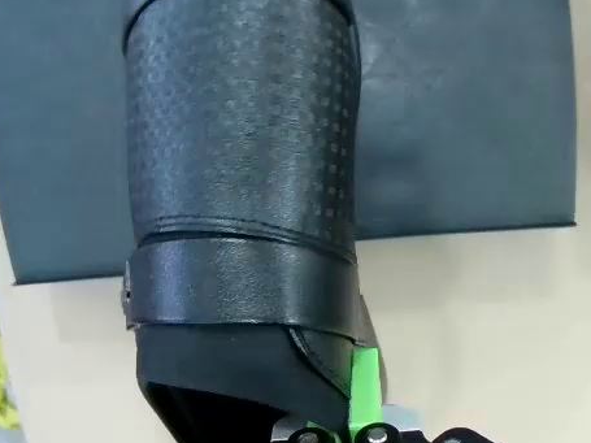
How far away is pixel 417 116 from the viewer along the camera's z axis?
0.296 m

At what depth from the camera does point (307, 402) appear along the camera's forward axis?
0.362 feet

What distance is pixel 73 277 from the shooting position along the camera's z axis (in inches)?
13.66

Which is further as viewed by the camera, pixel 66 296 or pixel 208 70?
pixel 66 296

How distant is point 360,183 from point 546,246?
18.2cm

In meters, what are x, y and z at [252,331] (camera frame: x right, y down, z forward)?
(-0.010, 0.026, 0.108)

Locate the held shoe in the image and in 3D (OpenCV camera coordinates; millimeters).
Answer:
(244,166), at (-12, -13, 112)

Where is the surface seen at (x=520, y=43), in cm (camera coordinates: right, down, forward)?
(14.7, -12.2, 27.7)

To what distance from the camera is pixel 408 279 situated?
375 mm

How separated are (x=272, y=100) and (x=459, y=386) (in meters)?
0.336

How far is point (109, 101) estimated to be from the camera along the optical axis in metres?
0.313

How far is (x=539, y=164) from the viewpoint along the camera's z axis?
0.292 metres

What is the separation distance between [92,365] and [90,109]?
0.239 meters

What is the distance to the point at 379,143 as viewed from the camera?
302 millimetres

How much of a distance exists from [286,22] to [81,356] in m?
0.401

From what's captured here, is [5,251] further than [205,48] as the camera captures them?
Yes

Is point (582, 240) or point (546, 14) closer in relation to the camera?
point (546, 14)

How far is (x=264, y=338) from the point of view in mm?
108
